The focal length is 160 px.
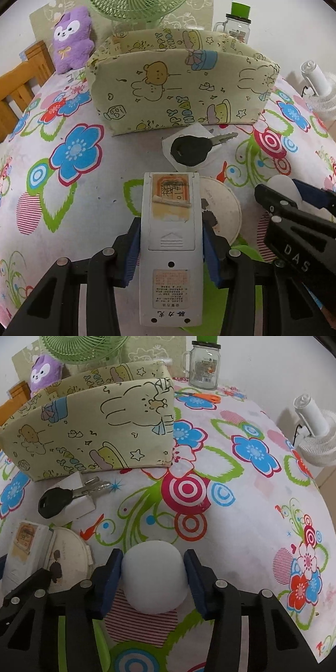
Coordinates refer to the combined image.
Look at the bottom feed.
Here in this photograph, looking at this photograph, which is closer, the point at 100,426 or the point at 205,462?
the point at 100,426

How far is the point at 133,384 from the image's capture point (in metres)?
0.09

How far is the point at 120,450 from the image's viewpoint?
0.14 meters

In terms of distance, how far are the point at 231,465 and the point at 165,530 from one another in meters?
0.11

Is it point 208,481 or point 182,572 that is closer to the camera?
point 182,572

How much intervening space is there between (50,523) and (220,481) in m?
0.19

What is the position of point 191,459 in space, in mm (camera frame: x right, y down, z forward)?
(27, -52, 182)

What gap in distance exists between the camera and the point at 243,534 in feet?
0.45

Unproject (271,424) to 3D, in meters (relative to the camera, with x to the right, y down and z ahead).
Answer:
(0.225, -0.171, 0.257)

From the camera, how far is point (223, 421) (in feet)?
0.78

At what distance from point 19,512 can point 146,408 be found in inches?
7.95

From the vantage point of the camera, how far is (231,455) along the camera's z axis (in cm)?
18.9

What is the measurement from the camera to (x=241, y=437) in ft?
0.70

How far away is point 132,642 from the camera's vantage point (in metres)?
0.09

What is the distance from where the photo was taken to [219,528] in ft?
0.46

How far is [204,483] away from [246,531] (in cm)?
6.5

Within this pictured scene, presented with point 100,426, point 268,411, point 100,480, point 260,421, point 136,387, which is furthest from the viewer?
point 268,411

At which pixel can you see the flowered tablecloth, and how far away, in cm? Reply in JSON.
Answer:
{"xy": [244, 496], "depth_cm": 15.7}
